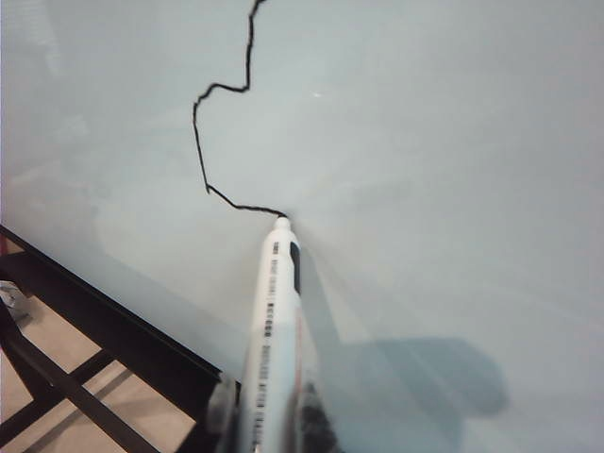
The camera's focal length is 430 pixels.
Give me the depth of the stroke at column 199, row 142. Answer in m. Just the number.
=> 0.21
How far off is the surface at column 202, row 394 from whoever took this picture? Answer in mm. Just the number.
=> 333
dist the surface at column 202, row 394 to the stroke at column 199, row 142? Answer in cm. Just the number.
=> 21
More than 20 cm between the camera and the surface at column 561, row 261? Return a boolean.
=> false
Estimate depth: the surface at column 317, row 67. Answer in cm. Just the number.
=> 15
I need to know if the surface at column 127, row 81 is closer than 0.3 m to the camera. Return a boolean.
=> true
